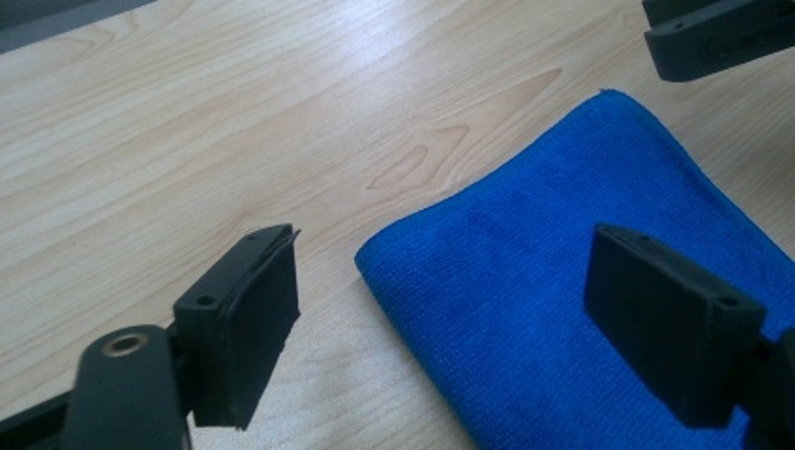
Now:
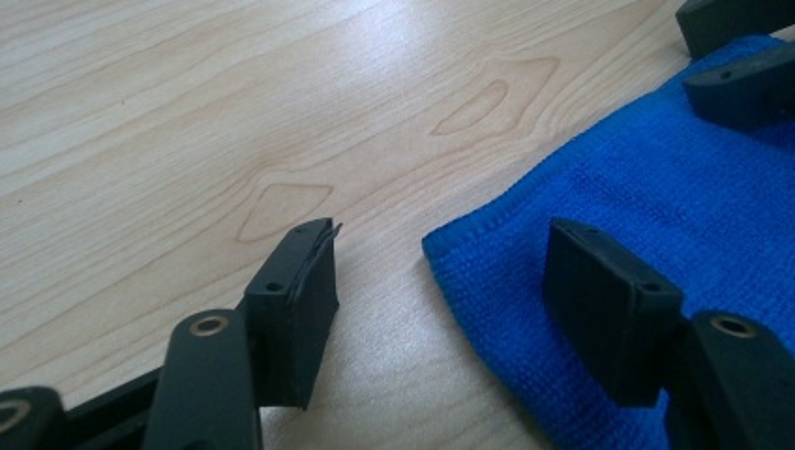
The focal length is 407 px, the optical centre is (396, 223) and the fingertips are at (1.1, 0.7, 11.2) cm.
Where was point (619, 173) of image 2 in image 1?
[498, 214]
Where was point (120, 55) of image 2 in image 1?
[141, 131]
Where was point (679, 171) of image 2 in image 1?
[537, 215]
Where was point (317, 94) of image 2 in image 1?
[286, 159]
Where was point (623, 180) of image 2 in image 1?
[500, 219]
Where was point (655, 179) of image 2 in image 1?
[520, 220]
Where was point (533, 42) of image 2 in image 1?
[451, 113]
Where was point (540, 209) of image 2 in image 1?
[444, 229]
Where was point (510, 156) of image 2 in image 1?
[424, 204]
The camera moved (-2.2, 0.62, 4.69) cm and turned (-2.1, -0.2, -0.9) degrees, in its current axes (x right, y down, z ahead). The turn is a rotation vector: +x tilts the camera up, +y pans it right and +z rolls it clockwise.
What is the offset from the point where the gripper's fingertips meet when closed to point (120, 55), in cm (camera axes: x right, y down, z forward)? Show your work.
In image 1: (141, 131)
Lens distortion: small
Corrected for the turn = (141, 131) rotated by (2.1, 0.2, 0.9) degrees = (142, 111)
Shift in y = 111 - 55 = 56 px
Pixels from centre = 111 - 223 = -112 px
Depth = (focal length * move down - pixels from centre * move ahead) / shift = (407 * 0.62 - (-112) * 4.69) / 56 = (252.34 - (-525.28)) / 56 = 777.62 / 56 = 13.9 cm
Right of the camera = (x - centre x) * depth / focal length = (120 - 396) * 13.9 / 407 = -9.4 cm
Down from the camera = (y - centre y) * depth / focal length = (55 - 223) * 13.9 / 407 = -5.7 cm
Offset = (right, down, depth) - fingertips = (-9.4, -5.7, 13.9) - (1.1, 0.7, 11.2) = (-10.5, -6.4, 2.7) cm
Is that point where the fingertips would close? no
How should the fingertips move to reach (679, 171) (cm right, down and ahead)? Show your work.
In image 1: (537, 215)
Lens distortion: small
Corrected for the turn = (537, 215) rotated by (2.1, 0.2, 0.9) degrees = (539, 202)
Shift in x = 539 - 679 = -140 px
Pixels from centre = 539 - 396 = 143 px
Depth = (focal length * move right - pixels from centre * move ahead) / shift = (407 * (-2.2) - 143 * 4.69) / (-140) = (-895.4 - 670.67) / (-140) = -1566.07 / (-140) = 11.2 cm
Right of the camera = (x - centre x) * depth / focal length = (679 - 396) * 11.2 / 407 = 7.8 cm
Down from the camera = (y - centre y) * depth / focal length = (171 - 223) * 11.2 / 407 = -1.4 cm
Offset = (right, down, depth) - fingertips = (7.8, -1.4, 11.2) - (1.1, 0.7, 11.2) = (6.7, -2.1, 0.0) cm
Is that point where the fingertips would close? no
